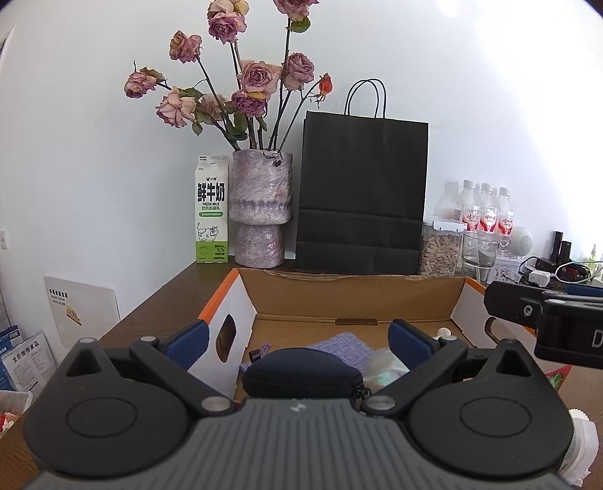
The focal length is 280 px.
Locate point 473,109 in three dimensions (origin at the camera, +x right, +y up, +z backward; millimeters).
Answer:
(450, 368, -557)

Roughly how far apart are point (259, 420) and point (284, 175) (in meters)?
0.52

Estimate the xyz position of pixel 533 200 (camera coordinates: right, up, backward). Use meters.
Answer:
(0.683, 0.152, -0.599)

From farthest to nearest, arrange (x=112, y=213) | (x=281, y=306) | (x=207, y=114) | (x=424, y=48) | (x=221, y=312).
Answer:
(x=112, y=213)
(x=424, y=48)
(x=207, y=114)
(x=281, y=306)
(x=221, y=312)

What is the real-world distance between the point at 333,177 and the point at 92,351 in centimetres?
50.9

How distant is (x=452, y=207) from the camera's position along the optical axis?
0.62 metres

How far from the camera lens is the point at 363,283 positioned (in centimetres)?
35.7

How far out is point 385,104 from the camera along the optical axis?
1.889 ft

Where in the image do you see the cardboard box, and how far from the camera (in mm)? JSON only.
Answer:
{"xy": [354, 298], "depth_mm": 363}

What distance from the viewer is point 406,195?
0.52 metres

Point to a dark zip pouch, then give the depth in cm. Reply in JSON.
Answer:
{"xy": [302, 373], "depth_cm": 14.4}

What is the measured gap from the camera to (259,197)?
1.734 ft

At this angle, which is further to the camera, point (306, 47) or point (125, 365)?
point (306, 47)

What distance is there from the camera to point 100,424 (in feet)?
0.14

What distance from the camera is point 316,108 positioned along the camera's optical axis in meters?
0.58

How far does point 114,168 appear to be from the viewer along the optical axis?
648 millimetres

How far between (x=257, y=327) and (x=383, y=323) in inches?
6.72

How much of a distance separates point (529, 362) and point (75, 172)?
1.02 metres

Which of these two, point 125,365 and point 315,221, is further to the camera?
point 315,221
